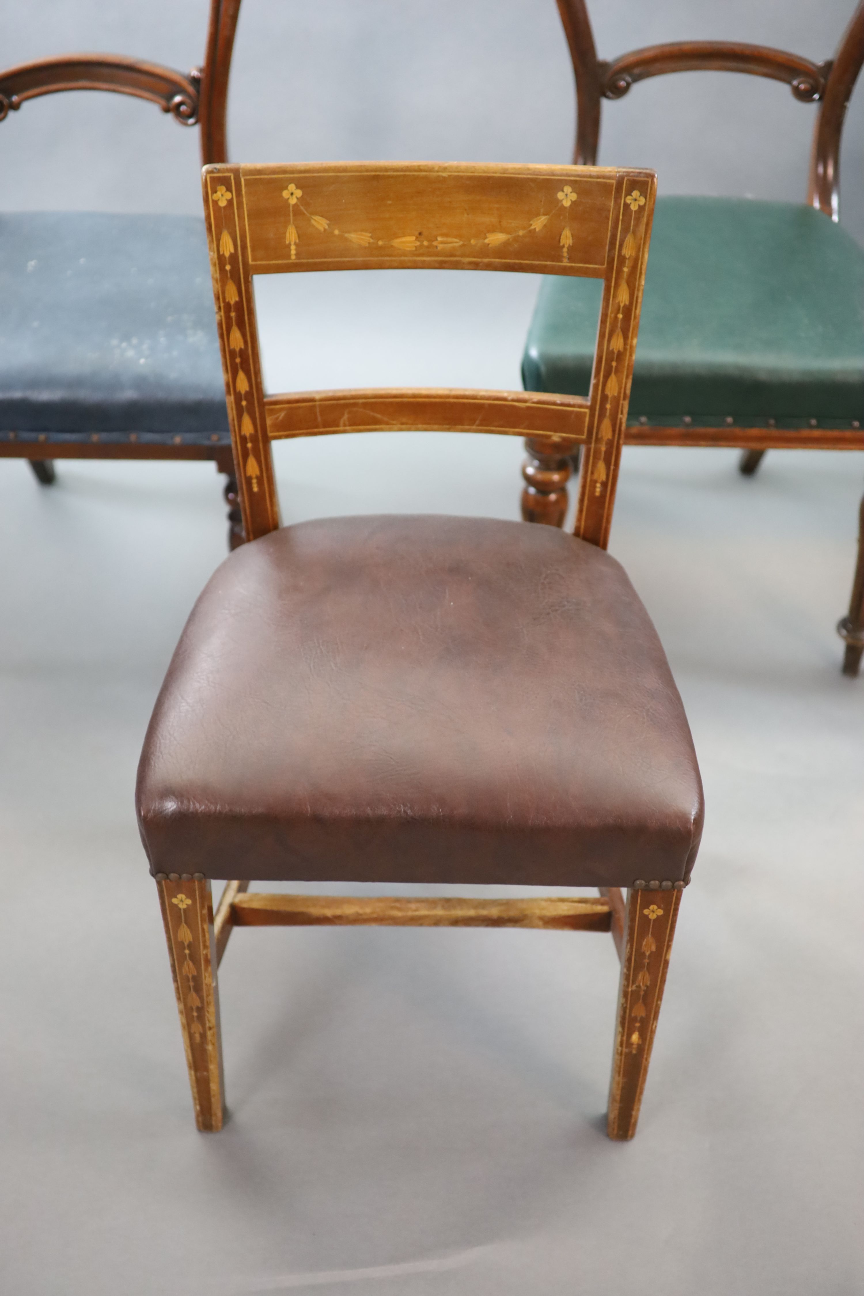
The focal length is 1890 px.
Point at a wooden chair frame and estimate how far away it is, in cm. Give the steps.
Position in the image: (429, 241)
Edges: (429, 164), (615, 1136)
Span in the image = sqrt((615 - 429)^2 + (1136 - 164)^2) = 990 px
Physical span: about 89.6 cm
Depth = focal length * physical span / span in the image = 1890 * 89.6 / 990 = 171.1 cm
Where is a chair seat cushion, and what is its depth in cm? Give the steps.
Position in the image: (421, 714)
Edges: (157, 710), (685, 718)
Span in the image = sqrt((685 - 157)^2 + (718 - 710)^2) = 528 px
Physical span: about 44.7 cm
Depth = focal length * physical span / span in the image = 1890 * 44.7 / 528 = 160.0 cm
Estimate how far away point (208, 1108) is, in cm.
177.3
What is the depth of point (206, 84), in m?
2.256
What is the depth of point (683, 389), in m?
2.092
